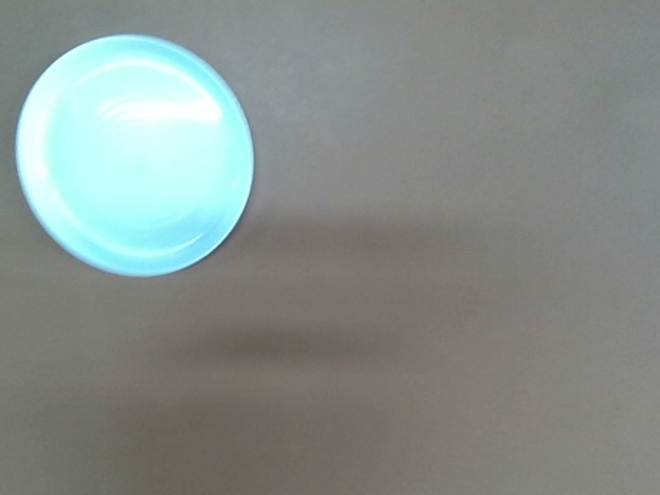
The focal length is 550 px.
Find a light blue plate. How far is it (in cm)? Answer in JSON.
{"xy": [134, 141], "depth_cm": 45.0}
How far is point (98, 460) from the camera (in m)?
0.535
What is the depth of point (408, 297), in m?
0.503
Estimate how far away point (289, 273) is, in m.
0.491
